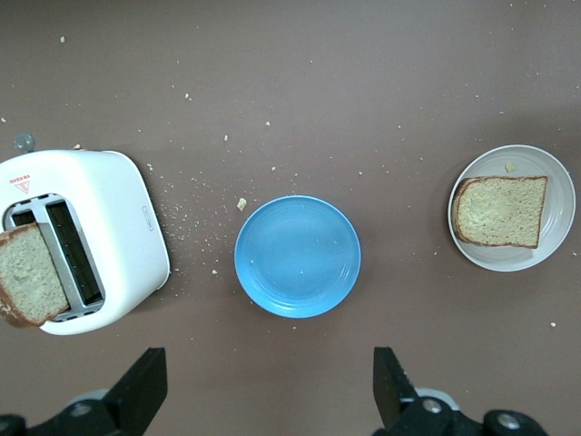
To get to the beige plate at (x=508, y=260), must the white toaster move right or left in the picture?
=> right
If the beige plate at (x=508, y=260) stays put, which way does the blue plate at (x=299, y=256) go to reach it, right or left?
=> right
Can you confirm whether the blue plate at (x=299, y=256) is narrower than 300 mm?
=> yes
